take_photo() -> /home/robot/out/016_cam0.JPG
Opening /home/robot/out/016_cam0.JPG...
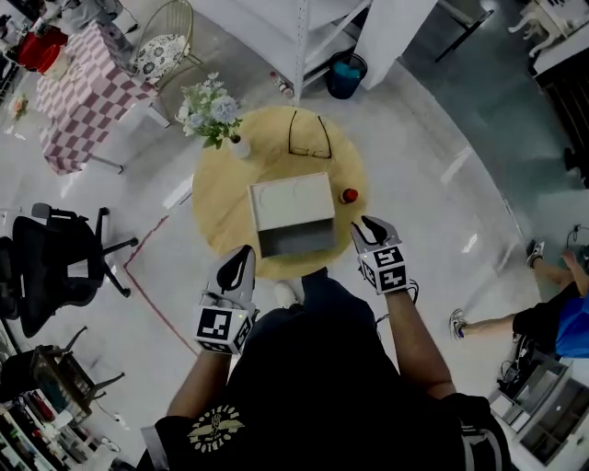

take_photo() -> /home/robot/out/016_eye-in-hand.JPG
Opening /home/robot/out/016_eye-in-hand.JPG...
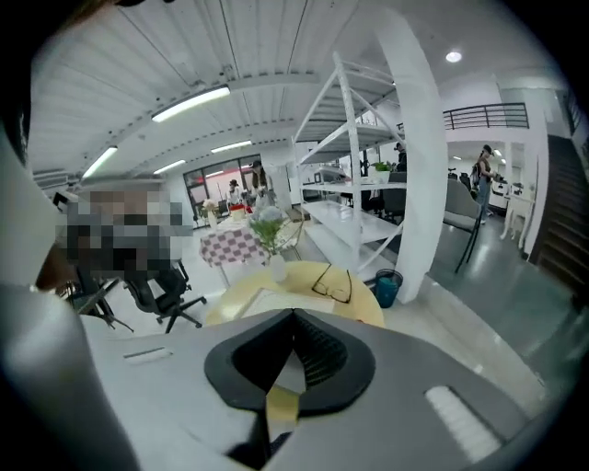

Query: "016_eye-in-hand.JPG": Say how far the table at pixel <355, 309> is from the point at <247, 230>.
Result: About 1.16 m.
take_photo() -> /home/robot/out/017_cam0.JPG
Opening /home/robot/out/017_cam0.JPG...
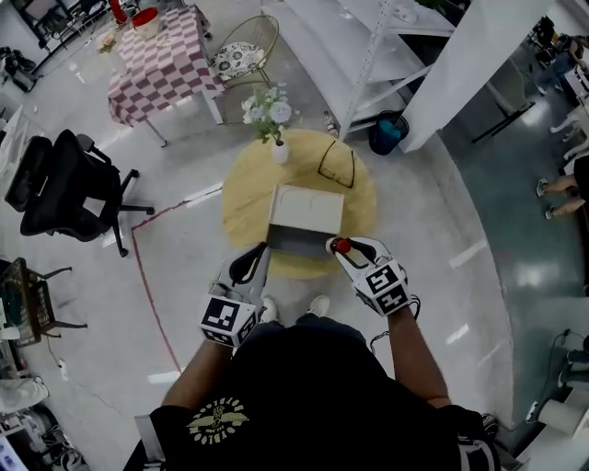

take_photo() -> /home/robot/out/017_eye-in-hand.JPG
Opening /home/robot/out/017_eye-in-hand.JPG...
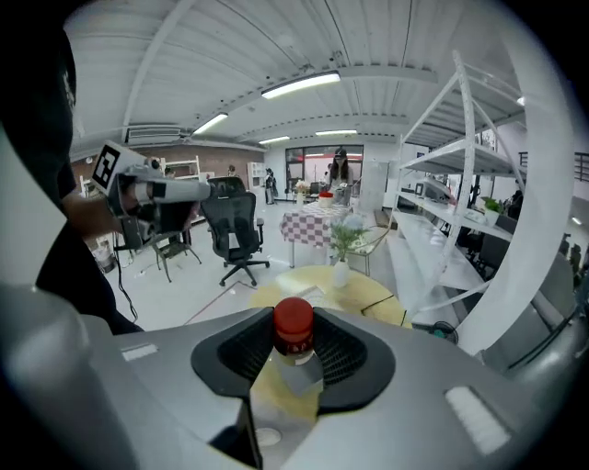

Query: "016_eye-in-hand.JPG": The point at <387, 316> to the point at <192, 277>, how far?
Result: About 2.72 m.
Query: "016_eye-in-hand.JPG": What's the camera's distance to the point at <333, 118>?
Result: About 1.35 m.
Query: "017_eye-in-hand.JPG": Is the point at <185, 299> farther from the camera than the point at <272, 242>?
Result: No.
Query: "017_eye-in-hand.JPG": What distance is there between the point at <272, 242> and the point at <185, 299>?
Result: About 1.68 m.
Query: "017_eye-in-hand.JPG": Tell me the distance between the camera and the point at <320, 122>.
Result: About 3.16 m.
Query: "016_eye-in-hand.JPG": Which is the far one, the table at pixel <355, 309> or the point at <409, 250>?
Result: The point at <409, 250>.
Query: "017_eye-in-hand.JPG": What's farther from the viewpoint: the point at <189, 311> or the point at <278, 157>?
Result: The point at <278, 157>.
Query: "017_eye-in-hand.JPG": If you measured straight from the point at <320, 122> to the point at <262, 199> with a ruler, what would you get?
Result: About 3.69 m.
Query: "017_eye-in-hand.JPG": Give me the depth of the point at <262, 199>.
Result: About 5.78 m.
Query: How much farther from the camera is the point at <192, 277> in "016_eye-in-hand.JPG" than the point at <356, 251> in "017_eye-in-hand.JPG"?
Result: 0.75 m.
